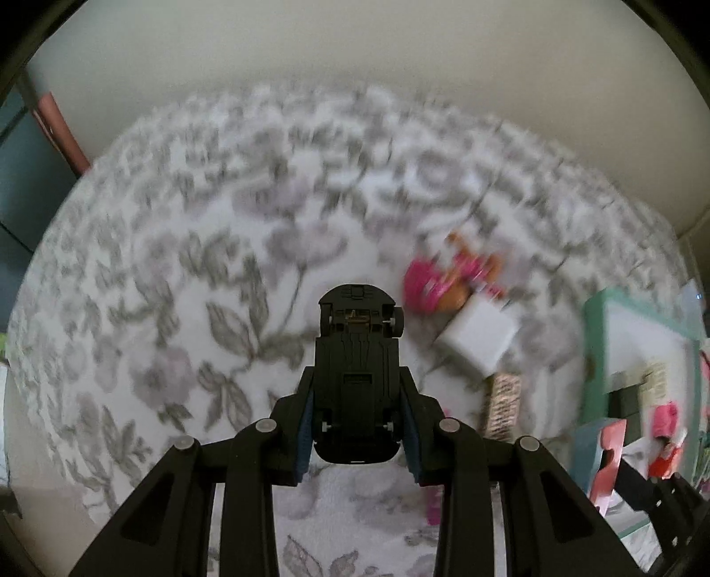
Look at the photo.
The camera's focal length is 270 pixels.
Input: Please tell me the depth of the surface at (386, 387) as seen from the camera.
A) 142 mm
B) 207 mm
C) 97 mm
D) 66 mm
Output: C)
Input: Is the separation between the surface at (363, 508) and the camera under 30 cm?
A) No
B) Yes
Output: B)
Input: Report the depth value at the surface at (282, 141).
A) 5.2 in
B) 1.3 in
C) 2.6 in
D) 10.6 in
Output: D)
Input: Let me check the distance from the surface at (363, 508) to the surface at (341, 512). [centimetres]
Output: 1.4 cm
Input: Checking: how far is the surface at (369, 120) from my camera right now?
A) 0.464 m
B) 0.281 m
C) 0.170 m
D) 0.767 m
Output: B)
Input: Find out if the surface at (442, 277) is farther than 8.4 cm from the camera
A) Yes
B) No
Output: A)
